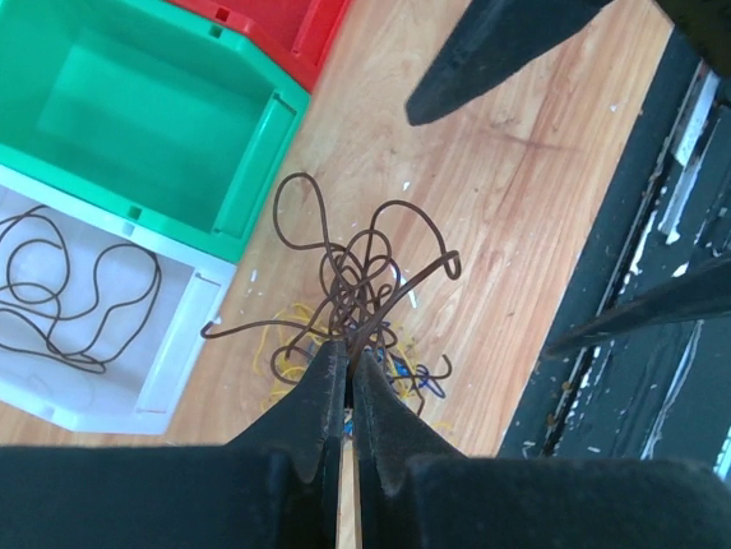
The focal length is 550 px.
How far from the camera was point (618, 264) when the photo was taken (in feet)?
1.351

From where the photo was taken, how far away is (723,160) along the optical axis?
1.368 feet

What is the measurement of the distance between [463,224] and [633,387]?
175 millimetres

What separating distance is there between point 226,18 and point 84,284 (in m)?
0.199

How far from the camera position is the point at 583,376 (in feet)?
1.338

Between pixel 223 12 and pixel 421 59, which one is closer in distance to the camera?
pixel 223 12

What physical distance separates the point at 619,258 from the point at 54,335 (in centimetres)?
40.7

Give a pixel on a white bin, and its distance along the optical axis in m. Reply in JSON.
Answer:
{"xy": [184, 322], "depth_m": 0.340}

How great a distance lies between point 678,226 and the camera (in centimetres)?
41.4

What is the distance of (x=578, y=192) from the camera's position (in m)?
0.408

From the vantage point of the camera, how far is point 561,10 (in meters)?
0.149

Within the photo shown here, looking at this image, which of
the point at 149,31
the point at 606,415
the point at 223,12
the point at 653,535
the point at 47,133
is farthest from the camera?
the point at 606,415

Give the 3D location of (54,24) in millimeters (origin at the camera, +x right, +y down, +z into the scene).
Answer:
(-202, -162, 353)

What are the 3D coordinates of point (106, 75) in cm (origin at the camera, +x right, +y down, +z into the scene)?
(-18.0, -13.8, 37.9)

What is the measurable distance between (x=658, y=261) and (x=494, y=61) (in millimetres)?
318

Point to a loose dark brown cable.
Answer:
[50, 290]

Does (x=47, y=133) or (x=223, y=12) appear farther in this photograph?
(x=47, y=133)

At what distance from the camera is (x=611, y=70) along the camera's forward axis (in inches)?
16.22

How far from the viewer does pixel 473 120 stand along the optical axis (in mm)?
402
